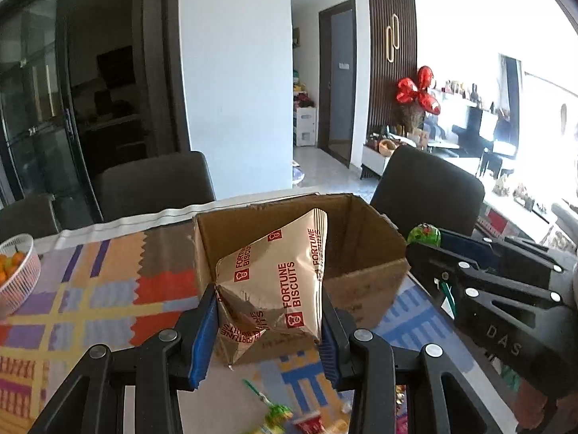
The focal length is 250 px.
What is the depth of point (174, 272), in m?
0.436
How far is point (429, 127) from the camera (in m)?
2.518
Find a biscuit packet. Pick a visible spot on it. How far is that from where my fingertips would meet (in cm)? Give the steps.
Where the fingertips would meet: at (264, 291), depth ≈ 13.1 cm
Biscuit packet: at (268, 284), depth ≈ 9.8 cm
Forward = object depth − fingertip depth = 9.8 − 13.1 = -3.3 cm
Right of the fingertips ≈ 0.2 cm
Down from the fingertips ≈ -1.2 cm
Straight-line distance = √(forward² + right² + down²) = √((-3.3)² + 0.2² + (-1.2)²) = 3.5 cm
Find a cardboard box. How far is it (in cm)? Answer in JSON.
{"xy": [361, 290], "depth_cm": 23.6}
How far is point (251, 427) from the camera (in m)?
0.215
